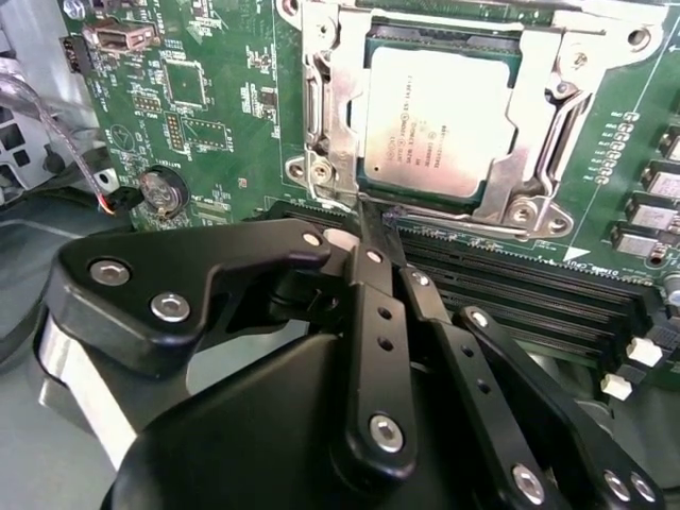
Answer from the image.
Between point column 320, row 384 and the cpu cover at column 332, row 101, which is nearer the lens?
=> point column 320, row 384
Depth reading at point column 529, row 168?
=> 126 millimeters
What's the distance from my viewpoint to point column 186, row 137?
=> 172 millimeters
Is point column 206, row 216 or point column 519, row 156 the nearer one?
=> point column 519, row 156
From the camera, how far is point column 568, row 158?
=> 125 millimeters
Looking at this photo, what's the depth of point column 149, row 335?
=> 65 millimeters
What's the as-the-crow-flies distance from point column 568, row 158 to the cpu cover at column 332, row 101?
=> 74 millimeters
